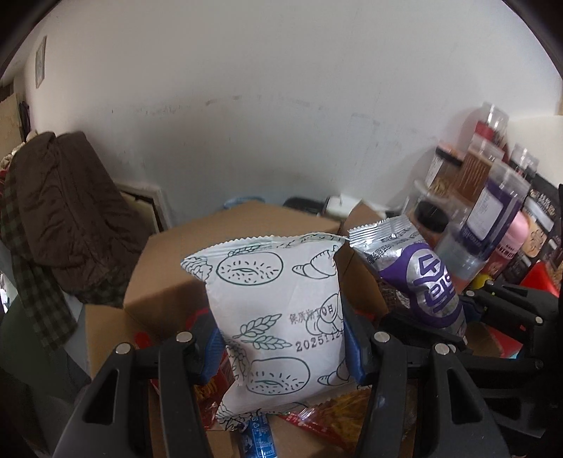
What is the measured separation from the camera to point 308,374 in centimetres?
7.2

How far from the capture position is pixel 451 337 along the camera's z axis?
0.248ft

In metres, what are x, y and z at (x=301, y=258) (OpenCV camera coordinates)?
(0.009, 0.009, 0.095)

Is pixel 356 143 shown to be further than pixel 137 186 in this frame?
No

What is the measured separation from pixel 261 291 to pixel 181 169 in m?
0.567

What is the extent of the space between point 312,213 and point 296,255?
12.88 inches

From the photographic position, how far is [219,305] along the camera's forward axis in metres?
0.081

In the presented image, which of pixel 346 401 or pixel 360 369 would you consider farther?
pixel 346 401

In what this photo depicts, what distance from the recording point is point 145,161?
1.824ft

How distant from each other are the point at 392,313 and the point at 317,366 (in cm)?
6.0

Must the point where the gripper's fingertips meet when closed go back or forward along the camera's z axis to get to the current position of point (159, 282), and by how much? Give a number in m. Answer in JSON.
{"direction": "forward", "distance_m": 0.036}

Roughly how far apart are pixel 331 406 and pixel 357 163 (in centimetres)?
38.8

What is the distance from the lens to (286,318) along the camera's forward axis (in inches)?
3.06

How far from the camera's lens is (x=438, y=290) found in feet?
0.296

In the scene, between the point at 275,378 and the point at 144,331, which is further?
the point at 144,331

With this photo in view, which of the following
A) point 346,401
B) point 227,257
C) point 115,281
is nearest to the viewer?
point 227,257

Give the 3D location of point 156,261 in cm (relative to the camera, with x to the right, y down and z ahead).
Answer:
(-14.1, 2.6, 21.5)

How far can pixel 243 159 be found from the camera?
0.459 metres

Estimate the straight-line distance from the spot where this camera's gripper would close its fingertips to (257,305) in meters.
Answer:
0.053

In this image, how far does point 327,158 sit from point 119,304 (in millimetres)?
647

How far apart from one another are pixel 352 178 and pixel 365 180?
2.8cm

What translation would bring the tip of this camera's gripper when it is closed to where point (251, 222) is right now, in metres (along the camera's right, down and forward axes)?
(-0.039, -0.056, 0.156)

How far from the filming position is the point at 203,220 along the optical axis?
14.63 inches

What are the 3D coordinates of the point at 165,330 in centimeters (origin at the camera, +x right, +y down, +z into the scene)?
(-11.1, 8.8, 17.3)

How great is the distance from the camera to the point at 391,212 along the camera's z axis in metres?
0.370

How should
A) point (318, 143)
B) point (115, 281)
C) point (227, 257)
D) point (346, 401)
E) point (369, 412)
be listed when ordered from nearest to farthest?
point (369, 412) → point (227, 257) → point (346, 401) → point (318, 143) → point (115, 281)

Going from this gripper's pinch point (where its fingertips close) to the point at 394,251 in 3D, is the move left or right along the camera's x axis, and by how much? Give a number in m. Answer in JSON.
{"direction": "right", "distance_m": 0.063}
